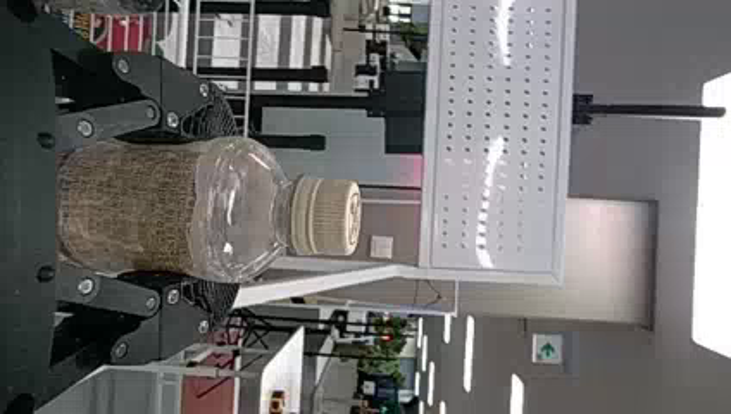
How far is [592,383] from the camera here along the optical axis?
2475 mm

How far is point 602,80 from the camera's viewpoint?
2.704 m

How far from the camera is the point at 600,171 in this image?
8.438 ft

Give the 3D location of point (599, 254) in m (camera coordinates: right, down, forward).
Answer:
(1.259, 0.271, 2.054)

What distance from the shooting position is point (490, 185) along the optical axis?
495 mm

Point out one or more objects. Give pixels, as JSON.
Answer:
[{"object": "bottle", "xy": [242, 211]}]

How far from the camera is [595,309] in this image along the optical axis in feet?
6.695

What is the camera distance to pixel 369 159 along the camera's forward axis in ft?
7.178

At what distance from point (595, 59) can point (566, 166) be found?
2935 millimetres

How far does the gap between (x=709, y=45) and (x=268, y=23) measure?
10.019 feet

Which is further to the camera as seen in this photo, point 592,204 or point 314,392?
point 314,392

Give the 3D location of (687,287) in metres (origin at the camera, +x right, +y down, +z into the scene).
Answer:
(1.564, 0.405, 1.837)

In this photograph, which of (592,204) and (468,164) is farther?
(592,204)

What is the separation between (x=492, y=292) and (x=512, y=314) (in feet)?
0.522

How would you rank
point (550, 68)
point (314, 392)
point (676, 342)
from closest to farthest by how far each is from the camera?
point (550, 68), point (676, 342), point (314, 392)

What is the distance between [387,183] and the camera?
2178 millimetres

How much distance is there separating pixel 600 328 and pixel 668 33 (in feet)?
6.110

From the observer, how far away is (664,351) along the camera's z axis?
1932mm
